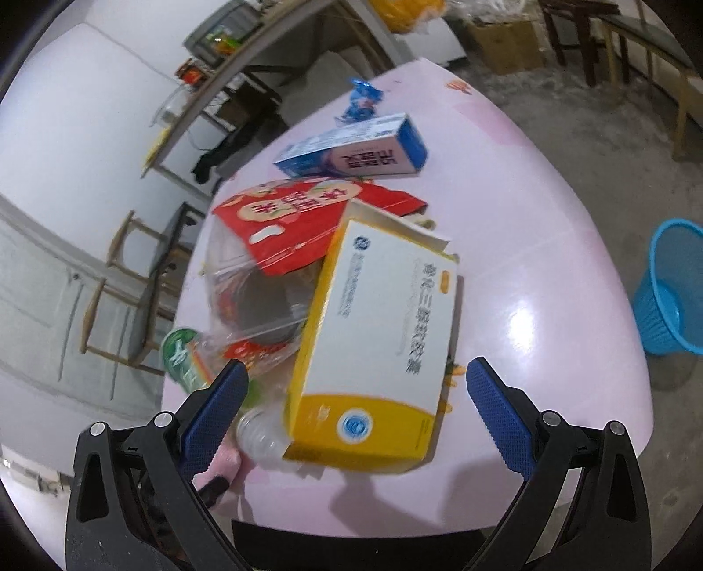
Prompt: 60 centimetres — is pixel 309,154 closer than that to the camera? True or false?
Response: True.

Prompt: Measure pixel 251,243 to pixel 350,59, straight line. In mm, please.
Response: 1372 millimetres.

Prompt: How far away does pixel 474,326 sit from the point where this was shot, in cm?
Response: 15.6 centimetres.

